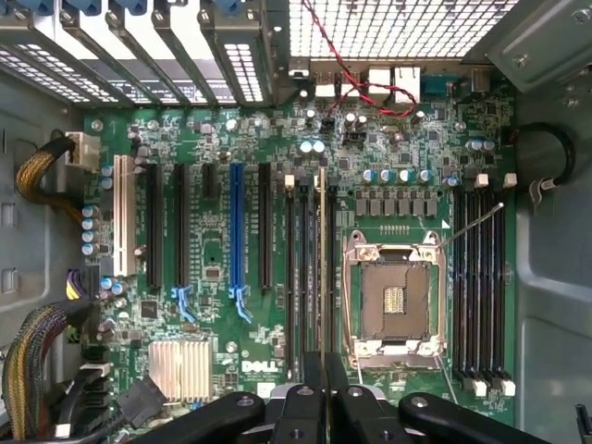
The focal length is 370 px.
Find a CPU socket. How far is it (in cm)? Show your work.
Position in the image: (392, 301)
Opposite edges: (394, 244), (394, 367)
Size in pixels = 367 - 244 = 123 px
True size ≈ 8.9 cm
Distance = focal length × true size / size in pixels = 370 × 8.9 / 123 = 26.8 cm
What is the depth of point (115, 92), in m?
0.243
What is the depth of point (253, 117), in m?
0.273
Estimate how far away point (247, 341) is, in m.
0.274
